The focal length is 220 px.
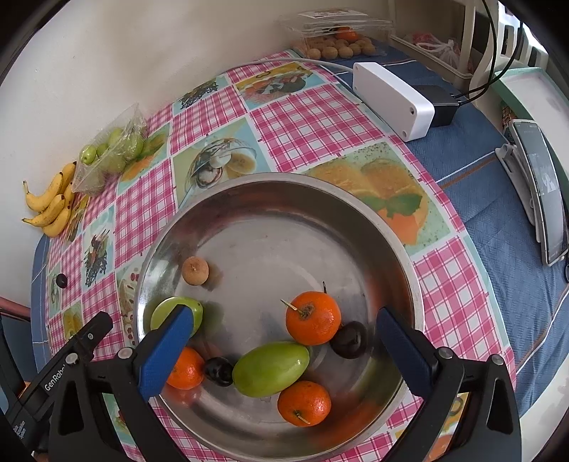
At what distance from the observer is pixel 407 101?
150 millimetres

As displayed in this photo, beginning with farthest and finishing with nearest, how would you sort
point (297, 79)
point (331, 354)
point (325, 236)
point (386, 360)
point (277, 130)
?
point (297, 79), point (277, 130), point (325, 236), point (331, 354), point (386, 360)

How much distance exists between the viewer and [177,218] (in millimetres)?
179

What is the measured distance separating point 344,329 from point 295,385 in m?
0.052

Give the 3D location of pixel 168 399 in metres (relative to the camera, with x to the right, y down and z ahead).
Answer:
(-0.100, 0.135, 0.134)

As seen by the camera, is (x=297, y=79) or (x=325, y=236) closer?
(x=325, y=236)

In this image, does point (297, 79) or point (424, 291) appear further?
point (297, 79)

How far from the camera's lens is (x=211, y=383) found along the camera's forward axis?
158mm

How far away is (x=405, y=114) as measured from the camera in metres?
0.163

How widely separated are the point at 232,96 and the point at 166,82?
0.176 m

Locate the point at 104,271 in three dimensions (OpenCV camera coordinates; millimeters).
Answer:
(-259, 39, 235)

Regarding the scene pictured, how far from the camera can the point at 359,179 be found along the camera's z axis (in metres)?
0.186

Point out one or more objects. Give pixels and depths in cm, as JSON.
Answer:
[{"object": "dark plum", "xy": [349, 338], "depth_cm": 13.1}, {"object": "small brown longan", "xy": [195, 271], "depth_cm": 17.3}, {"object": "steel bowl", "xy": [249, 199], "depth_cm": 18.3}, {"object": "long green mango", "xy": [271, 368], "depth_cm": 12.5}]

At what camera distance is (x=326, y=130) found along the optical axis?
213mm

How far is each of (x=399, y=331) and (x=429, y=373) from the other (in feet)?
0.089

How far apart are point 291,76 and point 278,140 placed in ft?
0.476

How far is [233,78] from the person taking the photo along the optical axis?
11.93 inches

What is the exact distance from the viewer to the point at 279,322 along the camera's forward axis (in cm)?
16.4
